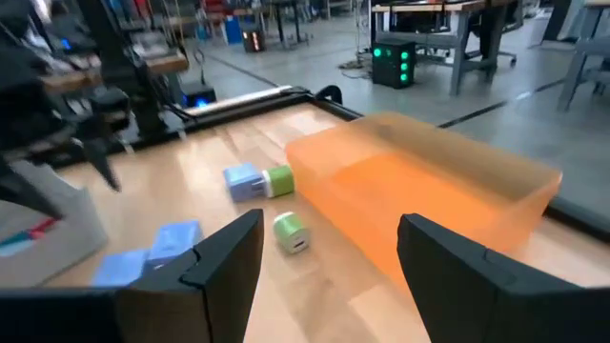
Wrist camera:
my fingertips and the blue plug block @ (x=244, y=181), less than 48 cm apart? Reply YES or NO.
YES
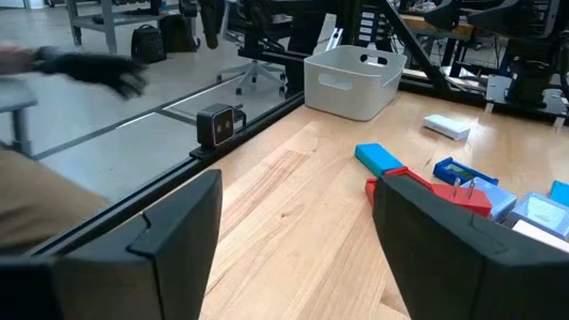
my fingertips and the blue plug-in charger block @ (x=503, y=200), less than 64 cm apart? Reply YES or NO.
YES
